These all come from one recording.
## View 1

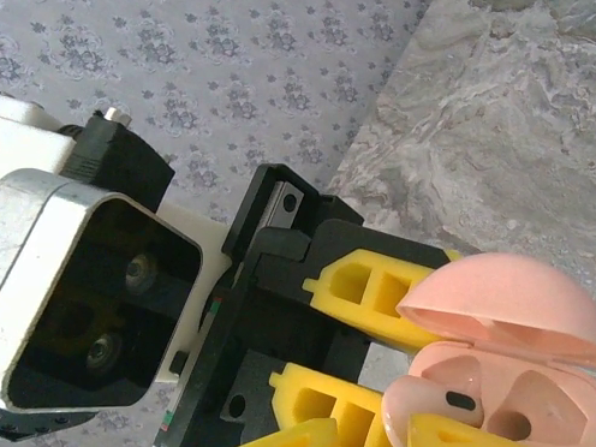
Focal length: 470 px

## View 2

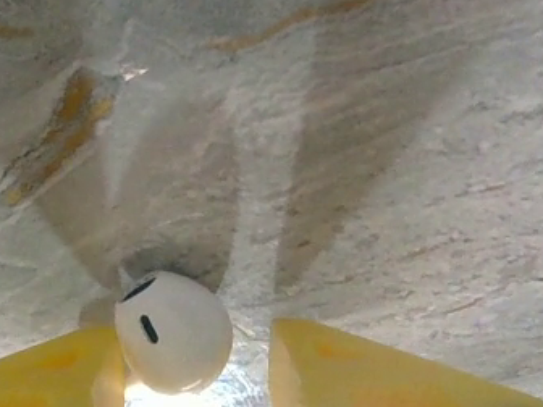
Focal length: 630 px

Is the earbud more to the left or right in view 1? right
